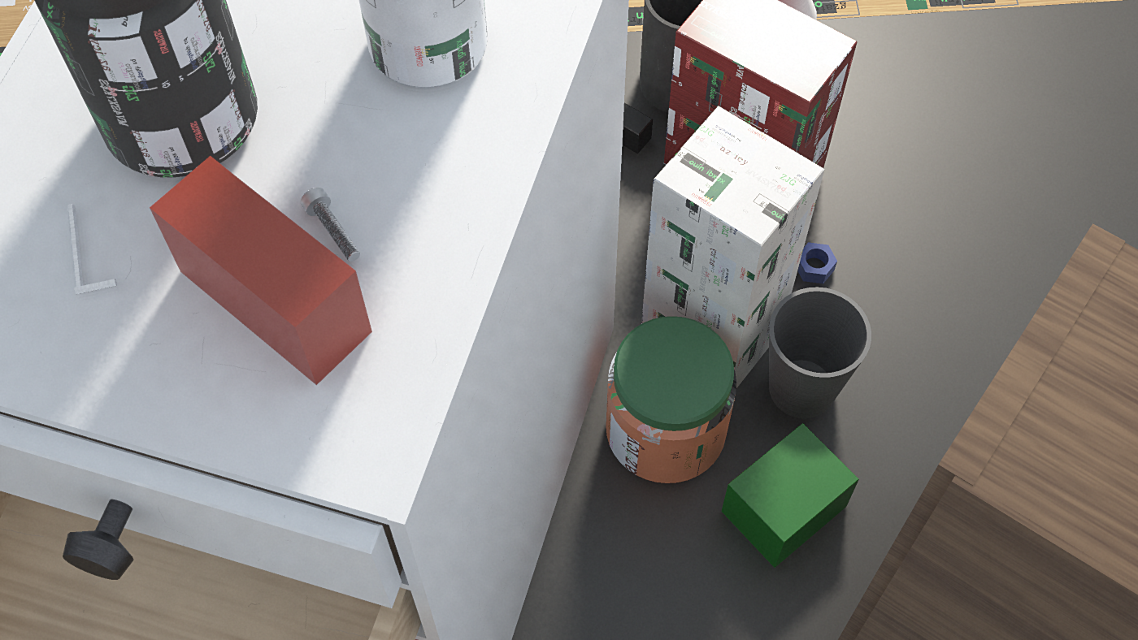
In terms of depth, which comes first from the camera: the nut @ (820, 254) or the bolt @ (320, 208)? In the depth comparison of the nut @ (820, 254) and the bolt @ (320, 208), the closer one is the bolt.
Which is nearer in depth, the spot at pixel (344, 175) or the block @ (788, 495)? Comparing the spot at pixel (344, 175) with the block @ (788, 495), the nearer to the camera is the spot at pixel (344, 175).
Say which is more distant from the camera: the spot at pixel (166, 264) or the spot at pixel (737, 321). Ranking the spot at pixel (166, 264) and the spot at pixel (737, 321) by depth, the farther comes out as the spot at pixel (737, 321).
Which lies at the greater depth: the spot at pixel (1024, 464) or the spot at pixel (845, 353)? Depth comparison of the spot at pixel (1024, 464) and the spot at pixel (845, 353): the farther is the spot at pixel (845, 353).
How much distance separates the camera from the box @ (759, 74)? The box @ (759, 74) has a depth from the camera of 37.7 inches.
